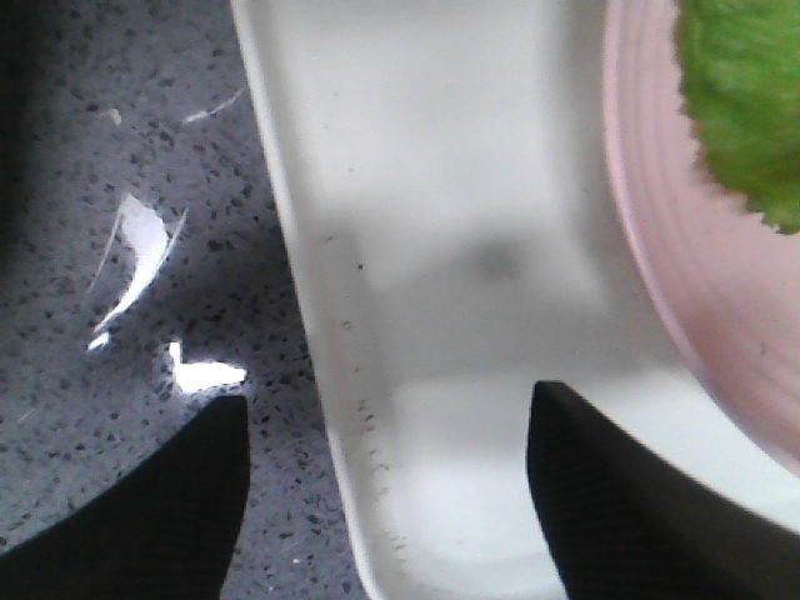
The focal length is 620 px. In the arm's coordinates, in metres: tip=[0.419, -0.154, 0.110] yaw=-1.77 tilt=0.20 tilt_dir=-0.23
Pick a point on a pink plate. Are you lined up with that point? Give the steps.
Pink plate: at (720, 274)
Going straight down, the gripper lands at: (383, 379)
Gap right in the image ≈ 0.082 m
Gap up in the image ≈ 0.026 m
Image right, in the arm's axes = (cos(yaw), sin(yaw)) = (cos(-1.77), sin(-1.77)) = (-0.198, -0.980)
Image up, in the arm's axes = (-sin(yaw), cos(yaw)) = (0.980, -0.198)
Move = gap right × image right + gap up × image up = 0.082 × (-0.198, -0.980) + 0.026 × (0.980, -0.198) = (0.009, -0.086) m
New position = tip + move = (0.419, -0.154) + (0.009, -0.086) = (0.428, -0.240) m
Distance to move = √(0.009² + (-0.086)²) = 0.086 m
Lined up (within 0.02 m)? 0.086 ≥ 0.02, so no
